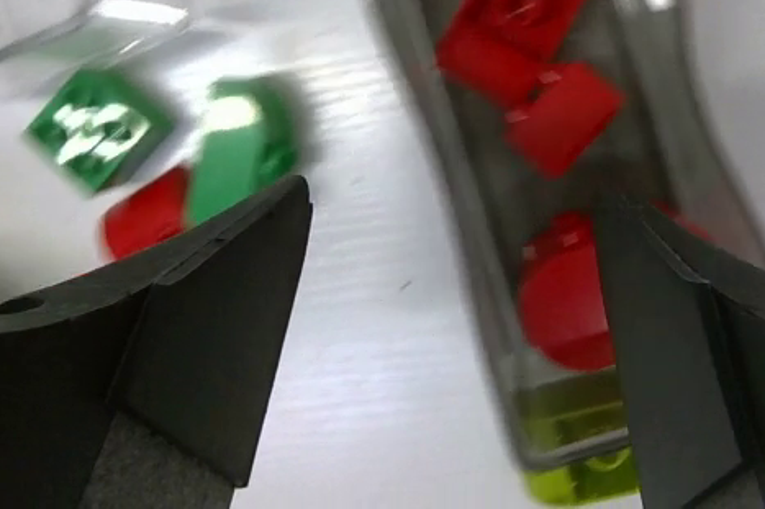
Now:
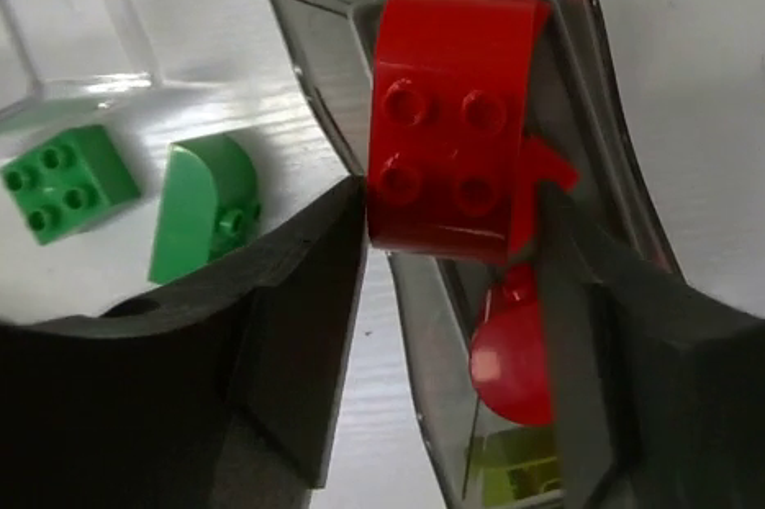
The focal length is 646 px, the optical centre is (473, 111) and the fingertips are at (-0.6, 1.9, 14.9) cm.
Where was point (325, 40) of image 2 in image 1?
out of view
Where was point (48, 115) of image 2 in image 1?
[73, 54]
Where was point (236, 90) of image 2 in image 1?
[271, 34]
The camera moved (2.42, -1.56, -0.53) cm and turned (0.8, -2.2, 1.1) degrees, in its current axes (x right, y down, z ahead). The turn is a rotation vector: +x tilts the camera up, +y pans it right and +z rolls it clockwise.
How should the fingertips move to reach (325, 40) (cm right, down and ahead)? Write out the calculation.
Match in image 1: out of view, so can't triangulate
Depth ≈ 18.2 cm
Right of the camera = (x - centre x) · depth / focal length = (325 - 473) · 18.2 / 646 = -4.2 cm
Down from the camera = (y - centre y) · depth / focal length = (40 - 111) · 18.2 / 646 = -2.0 cm
From the fingertips = (right, down, depth) - fingertips = (-4.2, -2.0, 18.2) - (-0.6, 1.9, 14.9) = (-3.6, -3.9, 3.3) cm
Would the fingertips close on that exact spot? no
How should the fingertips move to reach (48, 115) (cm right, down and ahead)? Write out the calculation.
Match in image 1: (73, 54)
Lens distortion: small
With the camera's turn undone = (73, 54) rotated by (-0.8, 2.2, -1.1) degrees = (106, 72)
Shift in x = 106 - 48 = 58 px
Pixels from centre = 106 - 473 = -367 px
Depth = (focal length · move right - pixels from centre · move ahead) / shift = (646 · 2.42 - (-367) · (-0.53)) / 58 = (1563.32 - 194.51) / 58 = 1368.81 / 58 = 23.6 cm
Right of the camera ≈ -15.7 cm
Down from the camera ≈ 0.1 cm
From the fingertips = (right, down, depth) - fingertips = (-15.7, 0.1, 23.6) - (-0.6, 1.9, 14.9) = (-15.1, -1.8, 8.7) cm
Would the fingertips close on that exact spot? no
